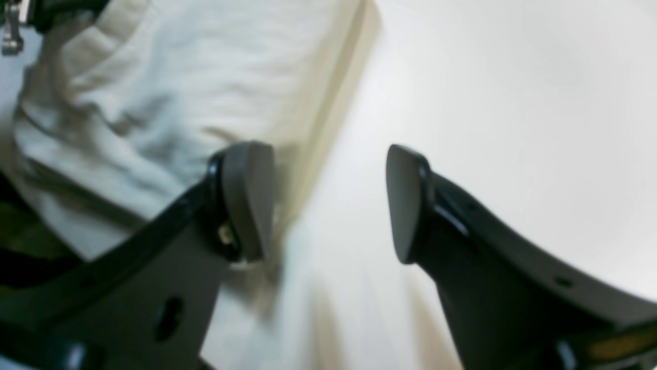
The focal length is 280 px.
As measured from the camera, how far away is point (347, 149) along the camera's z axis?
0.617 feet

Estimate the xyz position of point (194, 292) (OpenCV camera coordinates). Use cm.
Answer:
(-3.6, 2.8, 7.4)

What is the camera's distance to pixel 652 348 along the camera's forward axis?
4.0 cm

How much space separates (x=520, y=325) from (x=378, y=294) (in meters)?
0.119

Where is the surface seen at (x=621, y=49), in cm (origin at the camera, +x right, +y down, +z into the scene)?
(19.5, -9.1, 18.4)

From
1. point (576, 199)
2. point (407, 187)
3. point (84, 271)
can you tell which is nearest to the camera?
point (84, 271)

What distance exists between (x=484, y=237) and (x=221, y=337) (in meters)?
0.171

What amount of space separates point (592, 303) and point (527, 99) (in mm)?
179

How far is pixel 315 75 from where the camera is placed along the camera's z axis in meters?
0.195

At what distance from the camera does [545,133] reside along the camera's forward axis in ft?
0.581

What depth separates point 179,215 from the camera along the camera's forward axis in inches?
2.94

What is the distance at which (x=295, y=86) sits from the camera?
7.57 inches

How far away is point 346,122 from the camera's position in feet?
0.630

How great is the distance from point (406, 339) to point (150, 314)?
0.145 metres

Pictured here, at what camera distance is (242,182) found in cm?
8.1

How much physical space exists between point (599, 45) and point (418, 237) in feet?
0.708

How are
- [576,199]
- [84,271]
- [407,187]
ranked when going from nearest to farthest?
[84,271] < [407,187] < [576,199]

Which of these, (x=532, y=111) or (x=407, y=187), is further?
(x=532, y=111)

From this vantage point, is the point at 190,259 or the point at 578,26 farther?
the point at 578,26

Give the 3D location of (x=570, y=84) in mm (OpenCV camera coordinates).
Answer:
(158, -66, 182)

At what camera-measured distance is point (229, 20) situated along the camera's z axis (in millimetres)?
203

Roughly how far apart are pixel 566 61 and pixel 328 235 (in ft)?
0.645

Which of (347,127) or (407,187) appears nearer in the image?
(407,187)
